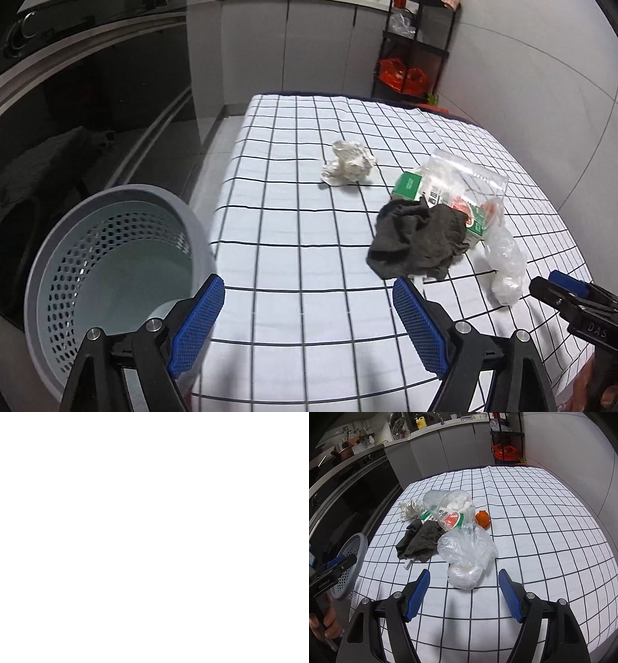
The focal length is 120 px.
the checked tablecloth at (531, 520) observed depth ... 22.3 cm
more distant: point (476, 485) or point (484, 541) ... point (476, 485)
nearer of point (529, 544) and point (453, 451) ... point (529, 544)
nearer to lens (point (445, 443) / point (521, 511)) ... point (521, 511)
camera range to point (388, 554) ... 24.5 cm
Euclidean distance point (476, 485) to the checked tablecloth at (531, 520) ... 21.5 cm
